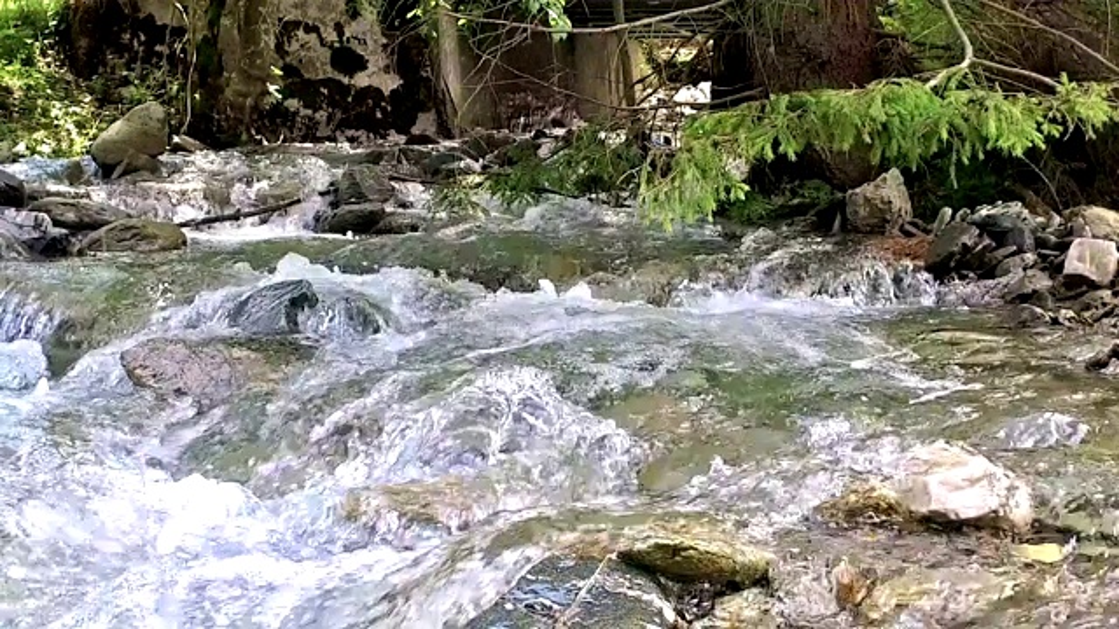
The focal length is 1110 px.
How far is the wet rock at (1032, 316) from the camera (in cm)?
610.5
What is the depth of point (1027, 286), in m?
6.539
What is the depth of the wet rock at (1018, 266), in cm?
680.5
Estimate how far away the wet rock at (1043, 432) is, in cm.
427.0
